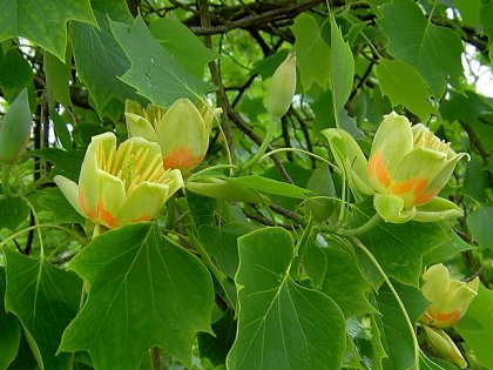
<question>If you measured straight from the tulip tree flower at pixel (400,169) to the small green leaflet at pixel (278,334) with a ruler, what would you get?
[A] 0.034 m
[B] 0.101 m
[C] 0.059 m</question>
<answer>[B] 0.101 m</answer>
<question>Tell me the actual length of the unopened bud at pixel (282,88).
[A] 0.035 m
[B] 0.072 m
[C] 0.017 m</question>
<answer>[A] 0.035 m</answer>
<question>How much does the tulip tree flower at pixel (400,169) measure along its longest side?
[A] 0.118 m
[B] 0.078 m</question>
<answer>[B] 0.078 m</answer>
<question>From the camera, how far is the small green leaflet at pixel (278,334)?
[A] 0.616 m
[B] 0.312 m</question>
<answer>[A] 0.616 m</answer>
<question>i need the depth for the tulip tree flower at pixel (400,169)
[A] 0.283 m
[B] 0.606 m</question>
<answer>[B] 0.606 m</answer>
